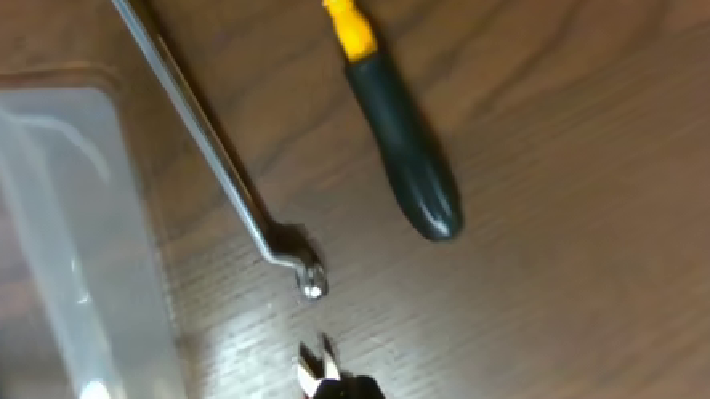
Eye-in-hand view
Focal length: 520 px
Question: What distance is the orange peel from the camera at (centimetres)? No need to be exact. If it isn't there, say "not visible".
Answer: not visible

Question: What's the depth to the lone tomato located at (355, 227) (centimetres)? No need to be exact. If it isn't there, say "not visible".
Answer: not visible

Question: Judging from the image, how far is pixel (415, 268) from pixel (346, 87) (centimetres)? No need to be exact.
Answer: 8

